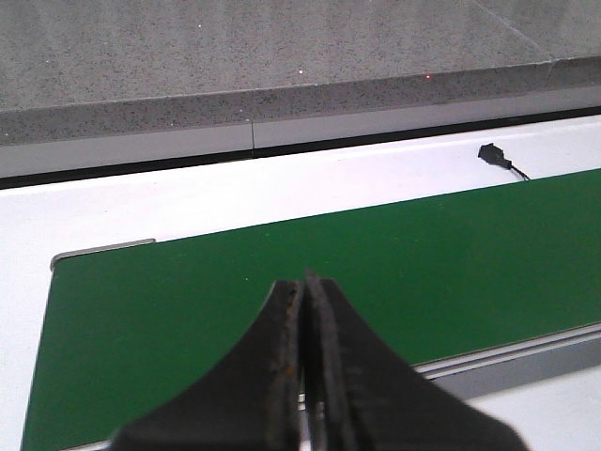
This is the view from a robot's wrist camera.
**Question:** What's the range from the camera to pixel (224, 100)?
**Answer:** 50.9 cm

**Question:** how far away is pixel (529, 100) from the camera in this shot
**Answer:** 62.2 cm

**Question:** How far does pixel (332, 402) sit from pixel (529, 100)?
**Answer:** 65.0 cm

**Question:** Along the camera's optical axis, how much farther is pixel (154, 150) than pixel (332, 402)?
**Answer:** 47.2 cm

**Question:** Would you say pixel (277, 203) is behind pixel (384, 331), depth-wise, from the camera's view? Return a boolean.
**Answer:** true

